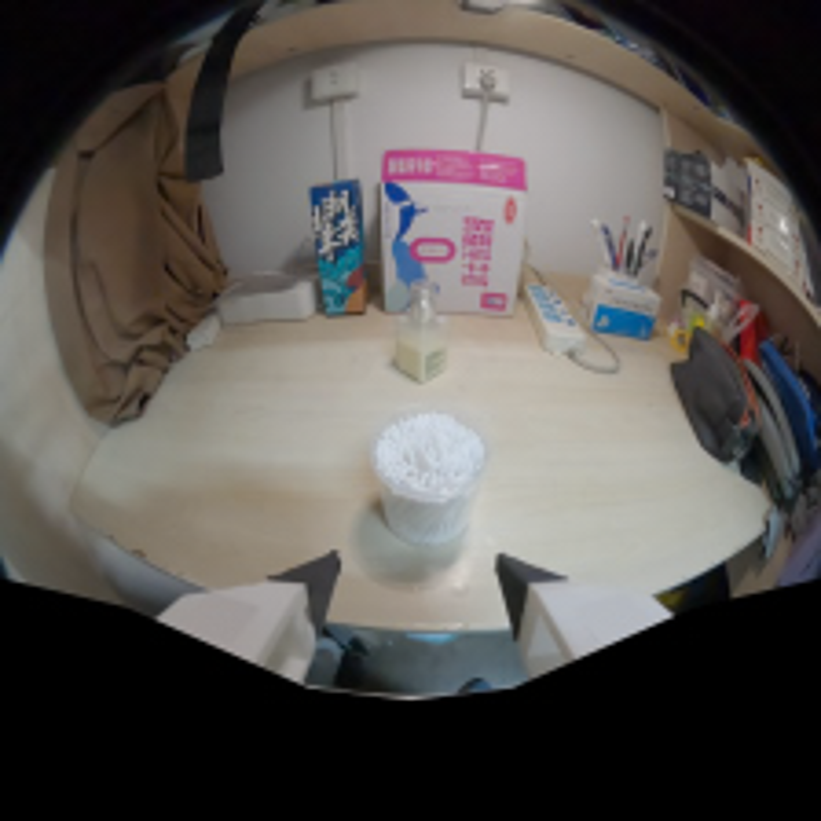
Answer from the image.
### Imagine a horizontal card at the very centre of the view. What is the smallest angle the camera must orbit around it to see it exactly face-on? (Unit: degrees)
48

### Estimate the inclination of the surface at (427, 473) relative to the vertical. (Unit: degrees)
78

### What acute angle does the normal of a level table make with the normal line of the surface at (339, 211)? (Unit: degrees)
90

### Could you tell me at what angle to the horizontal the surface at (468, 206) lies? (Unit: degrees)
89

